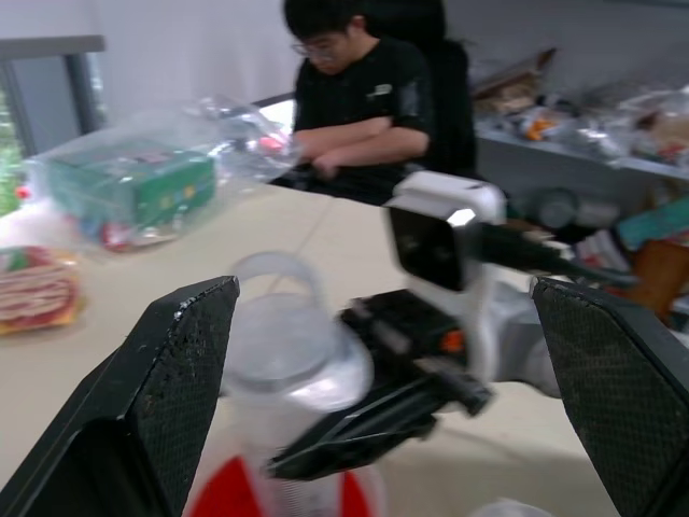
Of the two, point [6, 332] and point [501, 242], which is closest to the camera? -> Point [501, 242]
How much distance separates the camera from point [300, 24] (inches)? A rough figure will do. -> 39 inches
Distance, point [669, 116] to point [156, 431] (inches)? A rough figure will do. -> 69 inches
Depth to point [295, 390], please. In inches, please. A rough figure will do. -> 5 inches
